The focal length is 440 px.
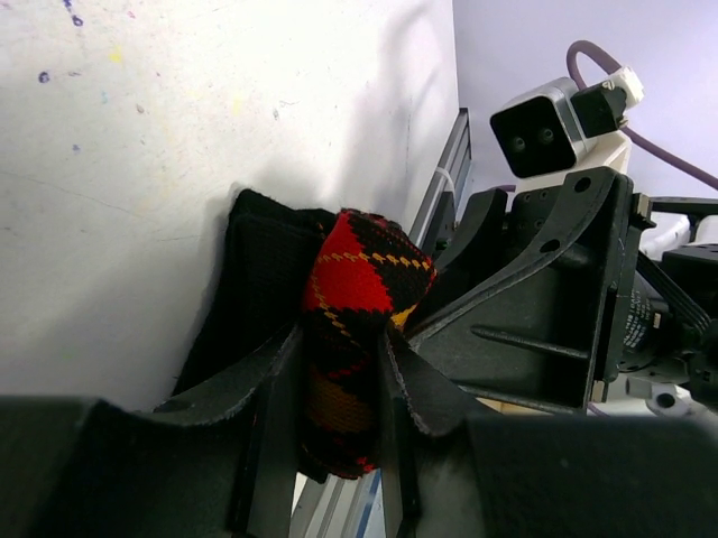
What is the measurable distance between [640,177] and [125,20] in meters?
0.606

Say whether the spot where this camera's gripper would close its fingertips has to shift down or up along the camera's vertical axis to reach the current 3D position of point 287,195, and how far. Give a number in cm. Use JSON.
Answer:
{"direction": "up", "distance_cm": 4.6}

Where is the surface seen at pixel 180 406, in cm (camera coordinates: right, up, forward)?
(-2.9, -2.2, 7.3)

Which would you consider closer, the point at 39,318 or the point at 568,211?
the point at 39,318

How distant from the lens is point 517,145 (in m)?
0.242

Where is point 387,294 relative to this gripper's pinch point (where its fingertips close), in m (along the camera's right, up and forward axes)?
(0.015, 0.011, -0.021)

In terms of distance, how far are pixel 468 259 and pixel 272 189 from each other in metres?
0.107

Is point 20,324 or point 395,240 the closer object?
point 20,324

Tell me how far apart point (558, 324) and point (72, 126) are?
173mm

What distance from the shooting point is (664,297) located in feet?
0.693

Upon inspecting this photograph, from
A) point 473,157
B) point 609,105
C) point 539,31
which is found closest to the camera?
point 609,105

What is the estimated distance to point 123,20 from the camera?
0.095m

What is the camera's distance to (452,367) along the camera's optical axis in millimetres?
159

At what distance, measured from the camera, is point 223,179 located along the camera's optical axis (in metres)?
0.128

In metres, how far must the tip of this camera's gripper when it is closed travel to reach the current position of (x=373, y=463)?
0.045

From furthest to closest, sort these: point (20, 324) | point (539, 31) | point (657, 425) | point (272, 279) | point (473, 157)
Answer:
point (473, 157)
point (539, 31)
point (272, 279)
point (20, 324)
point (657, 425)

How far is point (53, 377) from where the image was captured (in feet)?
0.274

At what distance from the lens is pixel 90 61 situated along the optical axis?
0.289 feet

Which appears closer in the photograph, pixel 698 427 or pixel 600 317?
pixel 698 427

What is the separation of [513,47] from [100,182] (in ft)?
1.722

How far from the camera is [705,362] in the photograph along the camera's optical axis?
0.205 m

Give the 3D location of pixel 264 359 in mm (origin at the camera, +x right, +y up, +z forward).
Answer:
(-21, -20, 101)

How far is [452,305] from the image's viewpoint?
0.531 feet

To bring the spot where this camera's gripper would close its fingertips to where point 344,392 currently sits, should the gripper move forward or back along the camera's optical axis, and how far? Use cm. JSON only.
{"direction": "back", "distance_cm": 2.2}

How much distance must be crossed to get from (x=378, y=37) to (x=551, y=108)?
102 mm

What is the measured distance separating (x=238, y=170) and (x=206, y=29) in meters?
0.039

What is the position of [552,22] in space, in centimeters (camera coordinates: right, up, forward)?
(21.1, 27.0, 47.0)
